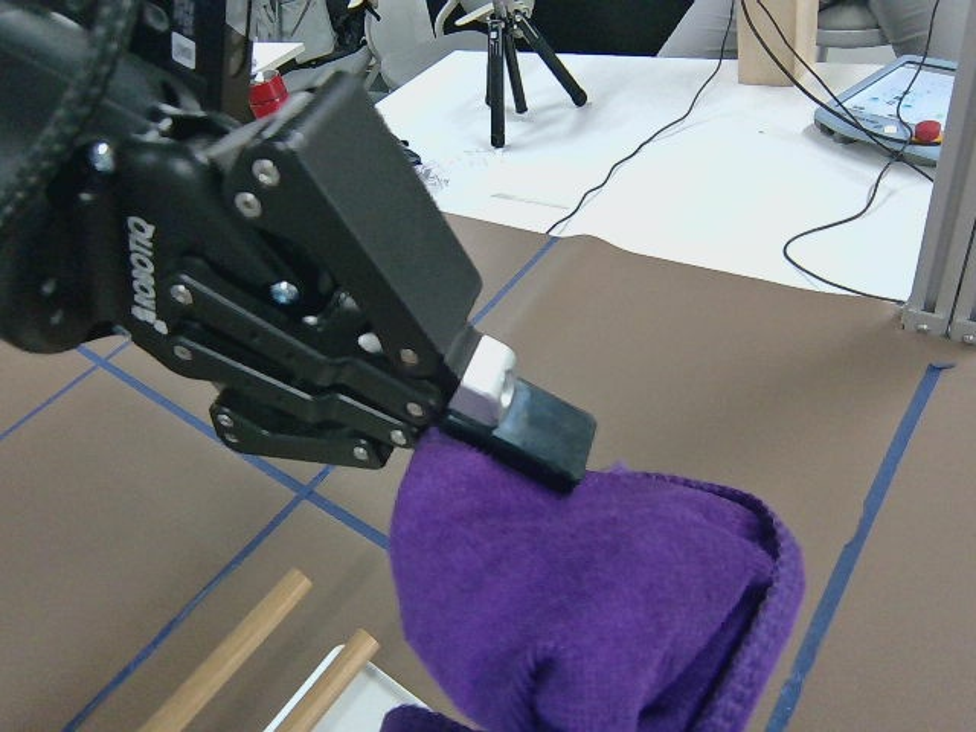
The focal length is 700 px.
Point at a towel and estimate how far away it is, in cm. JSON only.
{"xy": [612, 593], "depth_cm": 15.2}
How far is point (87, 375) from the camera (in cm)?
84.0
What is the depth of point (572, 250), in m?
0.782
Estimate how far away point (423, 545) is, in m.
0.169
